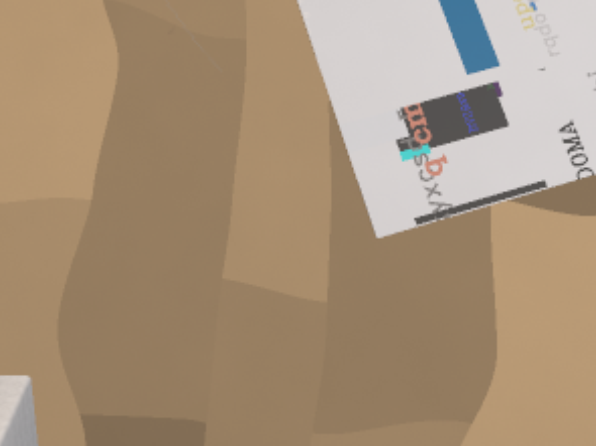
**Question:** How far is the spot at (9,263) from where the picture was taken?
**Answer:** Somewhere near 22.5 centimeters.

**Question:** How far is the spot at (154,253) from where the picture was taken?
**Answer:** Somewhere near 23.0 centimeters.

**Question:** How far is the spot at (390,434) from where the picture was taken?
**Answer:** Somewhere near 22.9 centimeters.

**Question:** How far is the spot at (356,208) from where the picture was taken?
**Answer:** Somewhere near 23.9 centimeters.

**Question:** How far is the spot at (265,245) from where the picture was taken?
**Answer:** Somewhere near 23.4 centimeters.

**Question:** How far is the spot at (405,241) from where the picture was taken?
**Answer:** Somewhere near 23.9 centimeters.

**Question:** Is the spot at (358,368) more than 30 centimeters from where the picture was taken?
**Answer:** No

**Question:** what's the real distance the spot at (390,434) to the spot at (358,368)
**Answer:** Looks like 2.0 centimeters.

